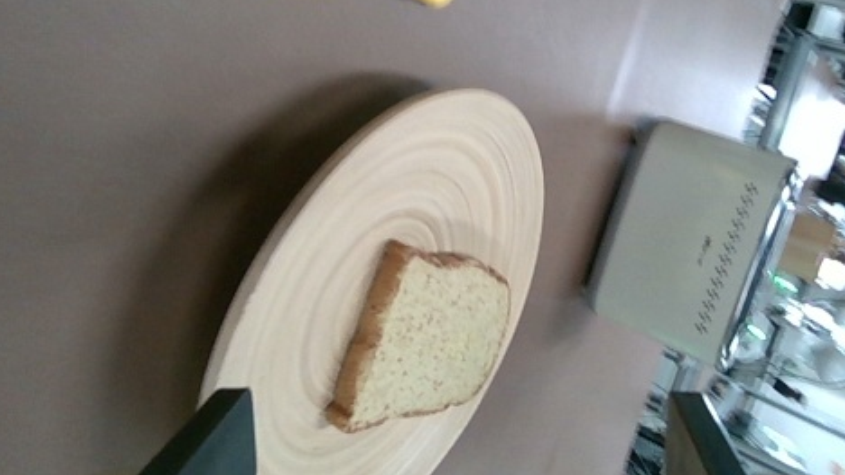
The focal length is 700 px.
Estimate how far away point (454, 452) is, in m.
0.64
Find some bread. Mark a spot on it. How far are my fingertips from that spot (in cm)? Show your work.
Where the fingertips would meet: at (460, 431), depth ≈ 16.4 cm
Bread: at (423, 349), depth ≈ 45.9 cm
Ahead = object depth - fingertip depth = 45.9 - 16.4 = 29.5 cm
Right of the fingertips ≈ -4.3 cm
Down from the fingertips ≈ 5.8 cm
Distance = sqrt(ahead^2 + right^2 + down^2) = sqrt(29.5^2 + (-4.3)^2 + 5.8^2) = 30.4 cm
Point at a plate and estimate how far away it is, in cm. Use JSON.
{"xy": [445, 172], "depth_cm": 43.8}
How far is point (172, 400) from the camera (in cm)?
32.6
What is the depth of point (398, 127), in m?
0.36
